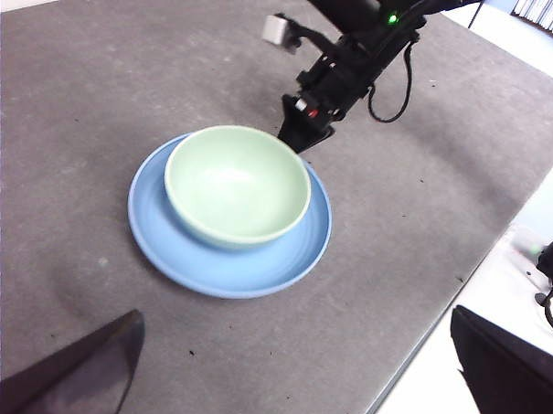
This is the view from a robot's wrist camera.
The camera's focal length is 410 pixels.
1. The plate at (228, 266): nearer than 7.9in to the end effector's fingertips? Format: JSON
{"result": false}
